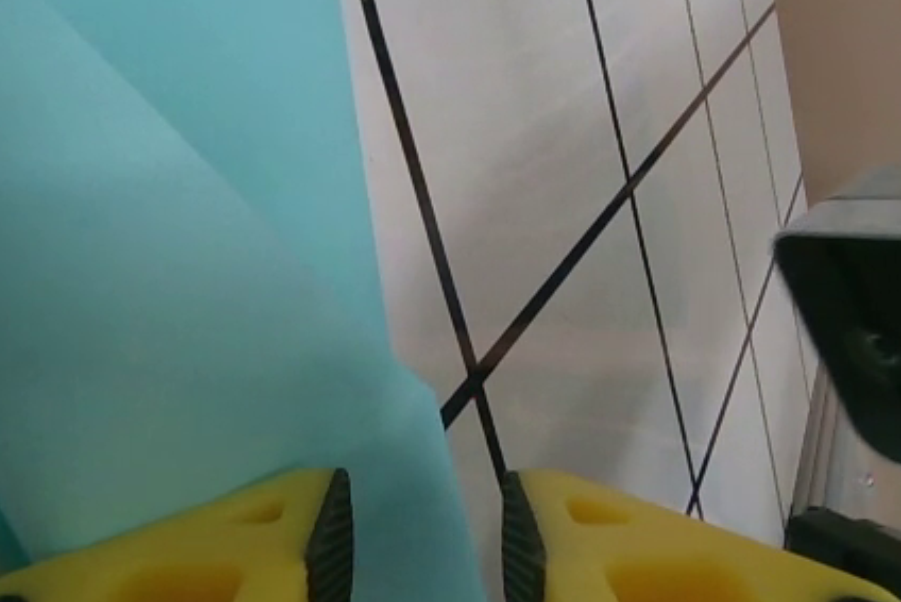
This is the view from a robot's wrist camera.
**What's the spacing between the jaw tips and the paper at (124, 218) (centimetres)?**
4.6 cm away.

